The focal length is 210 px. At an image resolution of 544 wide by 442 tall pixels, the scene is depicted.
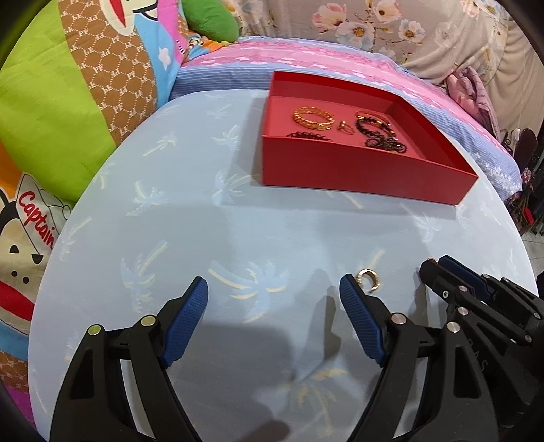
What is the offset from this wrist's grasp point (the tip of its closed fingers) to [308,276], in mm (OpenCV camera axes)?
(24, 2, 2)

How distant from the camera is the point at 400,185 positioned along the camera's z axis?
0.167 meters

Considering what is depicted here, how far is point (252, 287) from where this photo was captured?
0.126 meters

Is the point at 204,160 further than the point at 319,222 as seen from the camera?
Yes

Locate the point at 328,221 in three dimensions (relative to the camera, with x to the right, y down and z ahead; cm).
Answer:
(4.5, 0.1, 16.0)

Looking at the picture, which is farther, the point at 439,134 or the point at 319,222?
the point at 439,134

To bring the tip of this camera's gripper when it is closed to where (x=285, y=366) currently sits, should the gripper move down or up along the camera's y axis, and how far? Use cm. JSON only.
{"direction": "down", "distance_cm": 4.7}

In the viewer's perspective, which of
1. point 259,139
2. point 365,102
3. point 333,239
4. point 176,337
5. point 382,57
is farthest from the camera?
point 382,57

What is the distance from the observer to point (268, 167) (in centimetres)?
16.2

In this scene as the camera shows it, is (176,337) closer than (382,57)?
Yes

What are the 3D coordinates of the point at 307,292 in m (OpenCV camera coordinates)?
(0.022, 0.046, 0.125)

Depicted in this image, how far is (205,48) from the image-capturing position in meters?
0.486

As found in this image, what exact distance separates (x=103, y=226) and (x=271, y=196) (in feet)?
0.514

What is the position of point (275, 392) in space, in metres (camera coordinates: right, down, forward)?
(0.002, 0.095, 0.087)

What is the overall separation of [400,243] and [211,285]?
0.485ft

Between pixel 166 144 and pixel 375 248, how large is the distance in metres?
0.249

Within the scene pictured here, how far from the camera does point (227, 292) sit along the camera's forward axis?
0.404 feet

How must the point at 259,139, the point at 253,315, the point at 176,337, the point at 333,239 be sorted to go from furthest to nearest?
the point at 259,139, the point at 333,239, the point at 253,315, the point at 176,337

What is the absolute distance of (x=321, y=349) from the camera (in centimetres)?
10.4

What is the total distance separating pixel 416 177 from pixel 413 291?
0.102m

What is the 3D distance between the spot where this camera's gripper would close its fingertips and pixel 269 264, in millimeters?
9

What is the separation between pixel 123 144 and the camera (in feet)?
0.738

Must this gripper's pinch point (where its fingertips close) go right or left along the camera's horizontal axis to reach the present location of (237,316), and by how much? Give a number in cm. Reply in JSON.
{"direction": "left", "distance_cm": 2.1}

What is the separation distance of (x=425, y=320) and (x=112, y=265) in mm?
240

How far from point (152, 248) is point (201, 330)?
2.85 inches

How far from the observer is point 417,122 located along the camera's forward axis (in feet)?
0.814

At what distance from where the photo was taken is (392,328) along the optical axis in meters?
0.065
